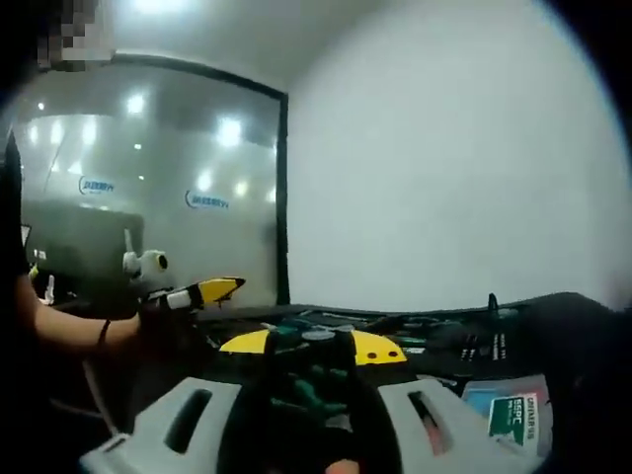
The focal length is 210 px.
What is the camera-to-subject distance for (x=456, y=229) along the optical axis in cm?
49.6

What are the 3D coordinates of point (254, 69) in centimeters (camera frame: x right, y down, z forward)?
(-46.9, -131.2, 120.1)

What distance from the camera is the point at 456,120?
0.48 meters

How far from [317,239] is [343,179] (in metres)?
0.30

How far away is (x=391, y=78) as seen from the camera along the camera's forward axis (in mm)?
676

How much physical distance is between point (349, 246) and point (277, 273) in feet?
1.65

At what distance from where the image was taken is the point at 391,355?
75mm

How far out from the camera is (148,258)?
0.23m

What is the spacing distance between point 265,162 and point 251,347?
1284 millimetres

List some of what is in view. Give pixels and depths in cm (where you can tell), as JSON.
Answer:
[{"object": "glass partition", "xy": [148, 187]}, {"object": "labelled card", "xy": [513, 415]}, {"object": "toolbox", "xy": [465, 341], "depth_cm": 18.1}]

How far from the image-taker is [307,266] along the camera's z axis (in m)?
1.01

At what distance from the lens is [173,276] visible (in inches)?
31.46

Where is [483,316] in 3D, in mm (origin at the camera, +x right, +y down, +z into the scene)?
(290, 137, 250)

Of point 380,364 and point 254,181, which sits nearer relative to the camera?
point 380,364

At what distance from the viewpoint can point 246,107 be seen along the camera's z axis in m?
1.20

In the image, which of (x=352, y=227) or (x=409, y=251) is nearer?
(x=409, y=251)

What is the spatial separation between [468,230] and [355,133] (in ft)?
2.05

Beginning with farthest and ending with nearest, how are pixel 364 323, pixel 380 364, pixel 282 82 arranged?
pixel 282 82 > pixel 364 323 > pixel 380 364
